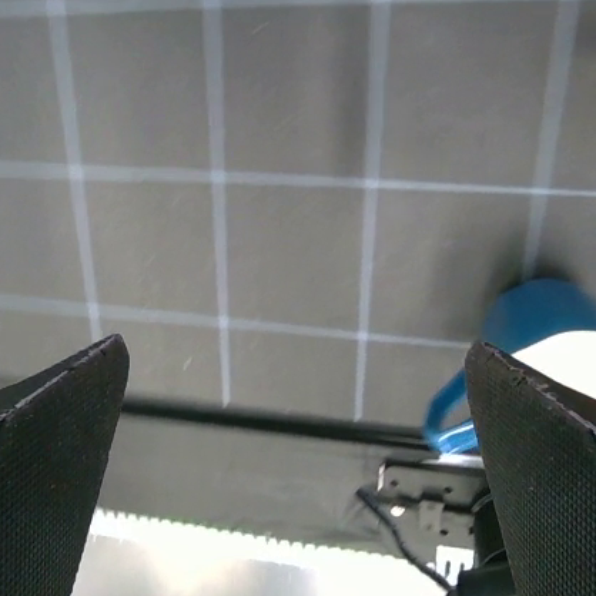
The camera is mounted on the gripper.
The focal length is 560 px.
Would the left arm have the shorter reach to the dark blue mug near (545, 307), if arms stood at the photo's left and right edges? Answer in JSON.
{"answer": "no"}
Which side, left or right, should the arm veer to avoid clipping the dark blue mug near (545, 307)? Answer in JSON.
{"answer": "left"}
